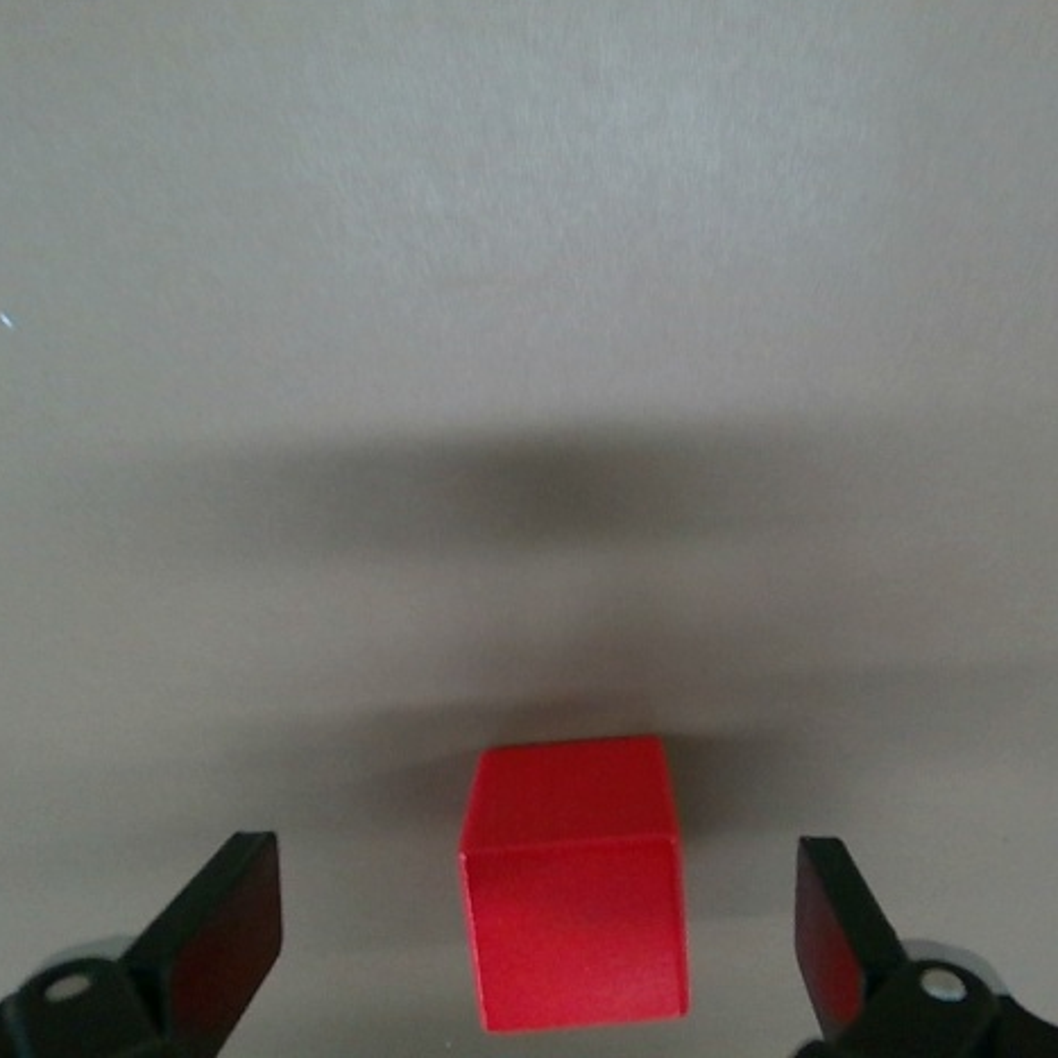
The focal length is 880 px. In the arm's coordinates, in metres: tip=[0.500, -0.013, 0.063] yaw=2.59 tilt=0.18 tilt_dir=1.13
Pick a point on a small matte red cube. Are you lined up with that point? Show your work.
Small matte red cube: at (569, 909)
Spot straight below the gripper: (551, 695)
Offset right in the picture ≈ 0.005 m
Offset up in the picture ≈ -0.029 m
Picture right, in the arm's axes = (cos(yaw), sin(yaw)) = (cos(2.59), sin(2.59)) = (-0.852, 0.524)
Picture up, in the arm's axes = (-sin(yaw), cos(yaw)) = (-0.524, -0.852)
Move = offset right * picture right + offset up * picture up = 0.005 * (-0.852, 0.524) + (-0.029) * (-0.524, -0.852) = (0.011, 0.027) m
Goal = tip + move = (0.500, -0.013) + (0.011, 0.027) = (0.511, 0.014) m
Length of the move = sqrt(0.011^2 + 0.027^2) = 0.029 m
Lined up (within 0.02 m)? 0.029 >= 0.02, so no
